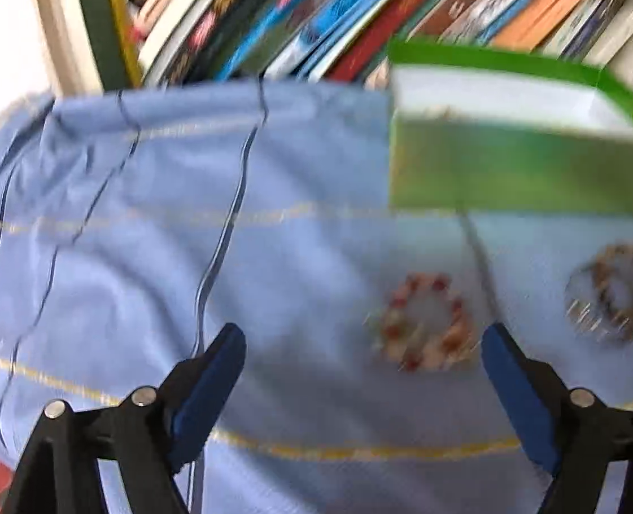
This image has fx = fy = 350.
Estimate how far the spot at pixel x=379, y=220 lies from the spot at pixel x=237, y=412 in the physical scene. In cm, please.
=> Approx. 15.0 centimetres.
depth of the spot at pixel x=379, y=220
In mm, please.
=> Approx. 230 millimetres.
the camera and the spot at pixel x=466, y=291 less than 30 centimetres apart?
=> Yes.
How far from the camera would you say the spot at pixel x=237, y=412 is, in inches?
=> Approx. 6.0 inches.
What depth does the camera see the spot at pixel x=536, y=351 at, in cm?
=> Approx. 15.3 centimetres.
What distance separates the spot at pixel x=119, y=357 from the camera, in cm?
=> Approx. 17.8 centimetres.
